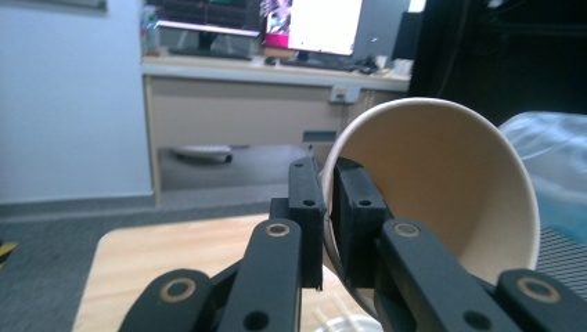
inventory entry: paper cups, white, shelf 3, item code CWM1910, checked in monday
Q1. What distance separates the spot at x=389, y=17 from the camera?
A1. 8.5 ft

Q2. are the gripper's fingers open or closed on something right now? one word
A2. closed

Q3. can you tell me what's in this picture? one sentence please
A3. a black gripper is pinching the rim of a paper cup above a light wooden surface, with a desk and monitors blurry in the background.

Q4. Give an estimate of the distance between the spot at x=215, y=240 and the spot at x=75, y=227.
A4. 4.0 ft

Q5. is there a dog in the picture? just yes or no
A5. no

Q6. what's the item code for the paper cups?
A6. it's CWM1910

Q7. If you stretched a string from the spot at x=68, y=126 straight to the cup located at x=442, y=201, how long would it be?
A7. 5.1 ft

